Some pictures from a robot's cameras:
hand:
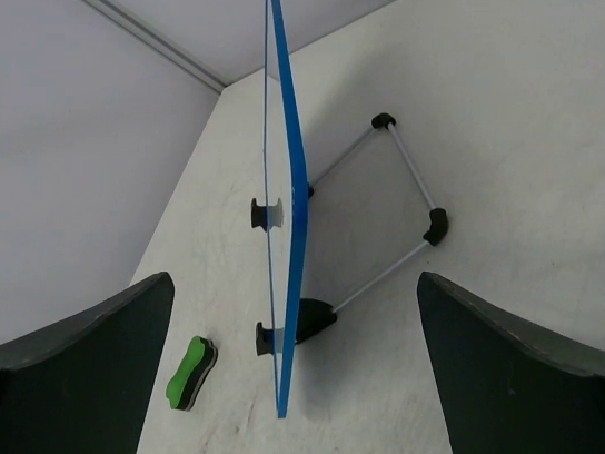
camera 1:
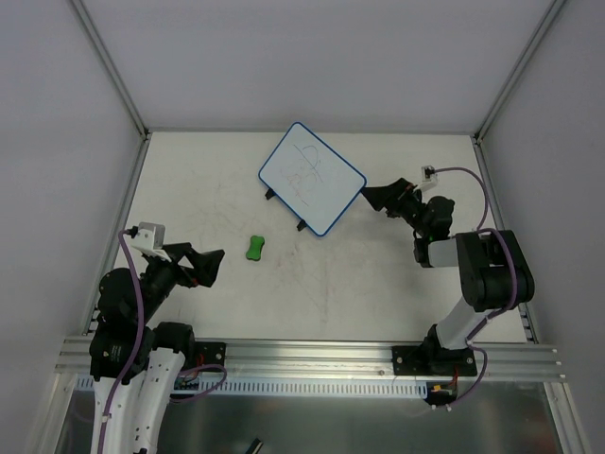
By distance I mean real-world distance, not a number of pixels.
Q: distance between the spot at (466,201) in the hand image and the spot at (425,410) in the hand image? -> 5.2 inches
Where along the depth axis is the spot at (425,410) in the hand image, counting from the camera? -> 9.6 inches
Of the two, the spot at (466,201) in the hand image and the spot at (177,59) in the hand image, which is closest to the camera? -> The spot at (466,201) in the hand image
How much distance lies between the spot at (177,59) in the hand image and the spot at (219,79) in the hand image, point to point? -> 3.5 inches
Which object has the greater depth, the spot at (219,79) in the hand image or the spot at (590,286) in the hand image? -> The spot at (219,79) in the hand image
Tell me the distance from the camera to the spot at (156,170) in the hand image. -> 33.4 inches
